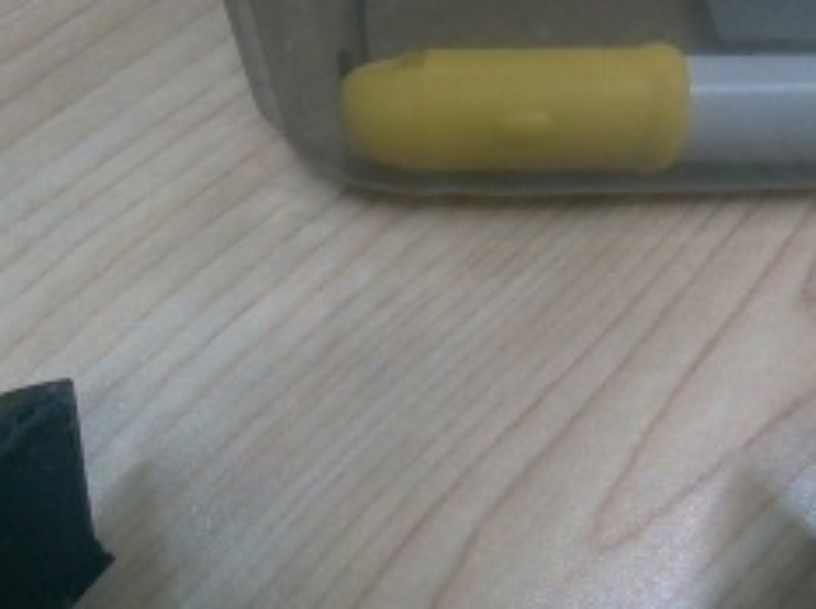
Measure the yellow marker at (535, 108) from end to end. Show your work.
Real span ≈ 4.7 cm
Edge pixels: (344, 108), (688, 108)
Apparent span = 688 − 344 = 344 px
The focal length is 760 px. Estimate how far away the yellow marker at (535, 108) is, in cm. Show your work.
Depth = focal length × real span / apparent span = 760 × 4.7 / 344 = 10.4 cm
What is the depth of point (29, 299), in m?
0.112
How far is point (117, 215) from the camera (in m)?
0.118
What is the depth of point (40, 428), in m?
0.075
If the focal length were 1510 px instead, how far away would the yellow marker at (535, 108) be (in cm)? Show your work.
Depth = focal length × real span / apparent span = 1510 × 4.7 / 344 = 20.6 cm
